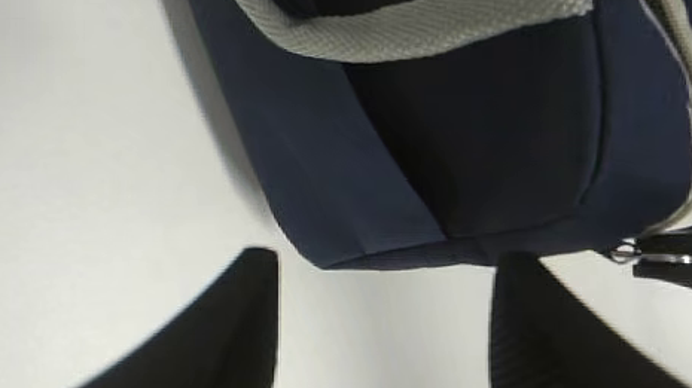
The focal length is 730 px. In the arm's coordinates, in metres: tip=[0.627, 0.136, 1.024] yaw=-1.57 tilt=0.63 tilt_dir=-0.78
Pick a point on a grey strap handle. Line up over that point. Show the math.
Grey strap handle: at (493, 6)
Where the gripper would land: (149, 231)
Gap right in the picture ≈ 0.045 m
Gap up in the picture ≈ 0.066 m
Picture right, in the arm's axes = (cos(yaw), sin(yaw)) = (cos(-1.57), sin(-1.57)) = (0.001, -1.000)
Picture up, in the arm's axes = (-sin(yaw), cos(yaw)) = (1.000, 0.001)
Move = gap right × picture right + gap up × picture up = 0.045 × (0.001, -1.000) + 0.066 × (1.000, 0.001) = (0.066, -0.045) m
Target = tip + move = (0.627, 0.136) + (0.066, -0.045) = (0.693, 0.091) m
Distance to move = √(0.066² + (-0.045)²) = 0.080 m
Lined up before moving (within 0.02 m)? 0.080 ≥ 0.02, so no
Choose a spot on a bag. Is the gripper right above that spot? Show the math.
Bag: at (476, 97)
Where the gripper would land: (149, 231)
Gap right in the picture ≈ 0.056 m
Gap up in the picture ≈ 0.047 m
Picture right, in the arm's axes = (cos(yaw), sin(yaw)) = (cos(-1.57), sin(-1.57)) = (0.001, -1.000)
Picture up, in the arm's axes = (-sin(yaw), cos(yaw)) = (1.000, 0.001)
Move = gap right × picture right + gap up × picture up = 0.056 × (0.001, -1.000) + 0.047 × (1.000, 0.001) = (0.047, -0.056) m
Target = tip + move = (0.627, 0.136) + (0.047, -0.056) = (0.674, 0.080) m
Distance to move = √(0.047² + (-0.056)²) = 0.073 m
Lined up (within 0.02 m)? 0.073 ≥ 0.02, so no
